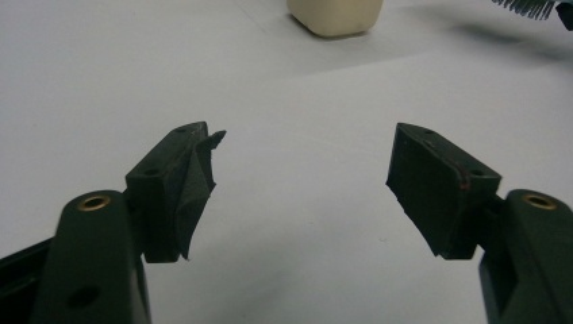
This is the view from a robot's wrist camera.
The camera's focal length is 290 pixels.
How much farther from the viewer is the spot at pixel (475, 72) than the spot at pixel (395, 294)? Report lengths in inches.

6.1

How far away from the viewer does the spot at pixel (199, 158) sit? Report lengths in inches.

3.7

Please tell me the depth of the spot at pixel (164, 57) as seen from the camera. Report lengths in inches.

9.5

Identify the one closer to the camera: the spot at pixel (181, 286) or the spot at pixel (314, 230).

spot at pixel (181, 286)

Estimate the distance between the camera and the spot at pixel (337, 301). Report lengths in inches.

5.0

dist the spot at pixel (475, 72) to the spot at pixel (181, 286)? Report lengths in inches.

12.4

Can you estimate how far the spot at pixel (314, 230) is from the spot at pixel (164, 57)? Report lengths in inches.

7.6

